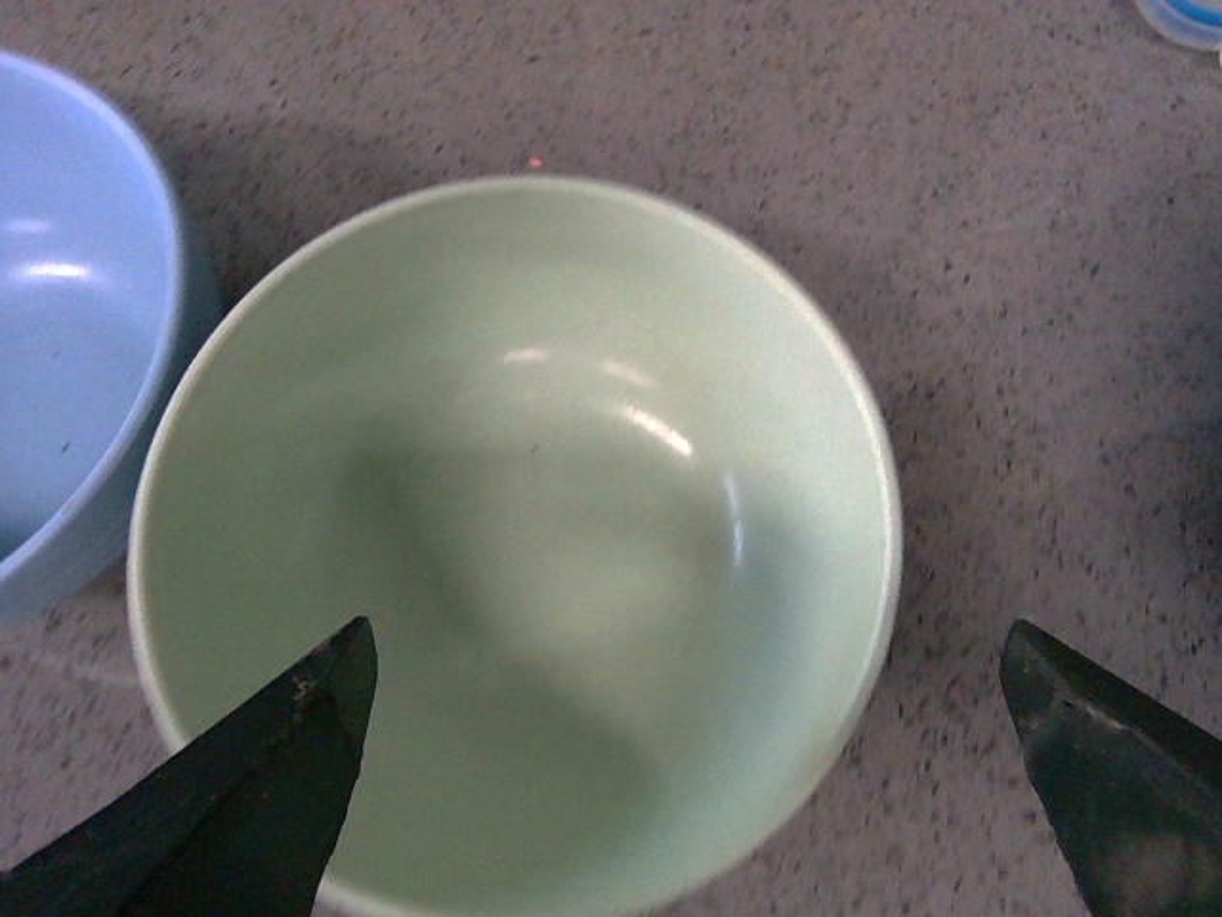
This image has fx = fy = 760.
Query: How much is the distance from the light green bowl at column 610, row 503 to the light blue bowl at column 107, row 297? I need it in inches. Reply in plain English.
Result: Looks like 5.9 inches.
